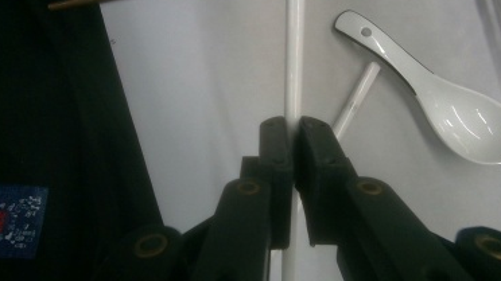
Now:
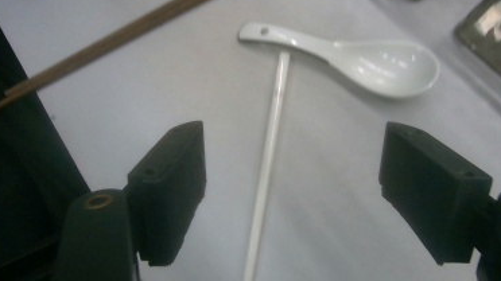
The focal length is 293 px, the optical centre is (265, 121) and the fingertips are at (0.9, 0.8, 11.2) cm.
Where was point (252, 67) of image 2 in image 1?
[335, 64]
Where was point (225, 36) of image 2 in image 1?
[319, 17]
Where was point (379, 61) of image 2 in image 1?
[466, 116]
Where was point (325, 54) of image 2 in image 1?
[416, 84]
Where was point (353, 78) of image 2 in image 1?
[431, 121]
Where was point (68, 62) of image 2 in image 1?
out of view
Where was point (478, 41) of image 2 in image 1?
out of view
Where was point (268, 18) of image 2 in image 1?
[373, 13]
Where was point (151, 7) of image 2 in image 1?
out of view
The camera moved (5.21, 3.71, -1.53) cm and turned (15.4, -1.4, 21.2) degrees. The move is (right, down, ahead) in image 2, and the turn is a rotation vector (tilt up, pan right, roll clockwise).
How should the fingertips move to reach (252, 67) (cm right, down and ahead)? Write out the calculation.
Match in image 1: (335, 64)
Lens distortion: small
With the camera's turn undone = (335, 64) rotated by (-15.4, 1.4, -21.2) degrees = (330, 119)
Disparity in x = 330 − 252 = 78 px
Pixels from centre = 330 − 265 = 65 px
Depth = (focal length × move right − pixels from centre × move ahead) ÷ disparity = (293 × 5.21 − 65 × (-1.53)) ÷ 78 = (1526.53 − (-99.45)) ÷ 78 = 1625.98 ÷ 78 = 20.8 cm
Right of the camera = (x − centre x) × depth ÷ focal length = (252 − 265) × 20.8 ÷ 293 = -0.9 cm
Down from the camera = (y − centre y) × depth ÷ focal length = (67 − 121) × 20.8 ÷ 293 = -3.8 cm
Offset = (right, down, depth) − fingertips = (-0.9, -3.8, 20.8) − (0.9, 0.8, 11.2) = (-1.8, -4.6, 9.6) cm
Is that point where the fingertips would close? no
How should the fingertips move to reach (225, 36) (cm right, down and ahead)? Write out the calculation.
Match in image 1: (319, 17)
Lens distortion: small
With the camera's turn undone = (319, 17) rotated by (-15.4, 1.4, -21.2) degrees = (298, 85)
Disparity in x = 298 − 225 = 73 px
Pixels from centre = 298 − 265 = 33 px
Depth = (focal length × move right − pixels from centre × move ahead) ÷ disparity = (293 × 5.21 − 33 × (-1.53)) ÷ 73 = (1526.53 − (-50.49)) ÷ 73 = 1577.02 ÷ 73 = 21.6 cm
Right of the camera = (x − centre x) × depth ÷ focal length = (225 − 265) × 21.6 ÷ 293 = -2.9 cm
Down from the camera = (y − centre y) × depth ÷ focal length = (36 − 121) × 21.6 ÷ 293 = -6.3 cm
Offset = (right, down, depth) − fingertips = (-2.9, -6.3, 21.6) − (0.9, 0.8, 11.2) = (-3.8, -7.1, 10.4) cm
Is that point where the fingertips would close? no
